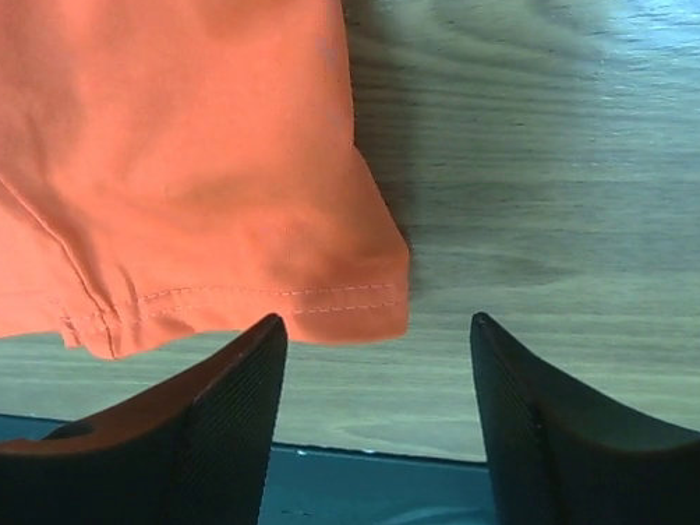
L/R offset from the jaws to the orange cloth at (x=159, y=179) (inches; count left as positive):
+2
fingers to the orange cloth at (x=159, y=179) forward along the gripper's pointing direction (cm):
3
